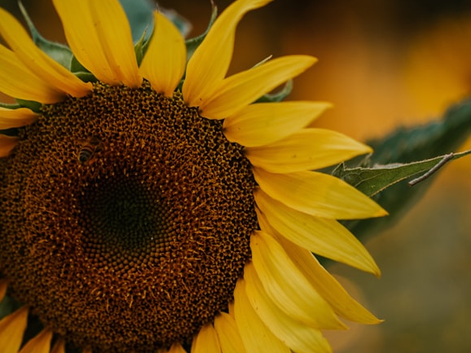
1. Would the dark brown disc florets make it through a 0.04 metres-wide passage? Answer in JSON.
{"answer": false}
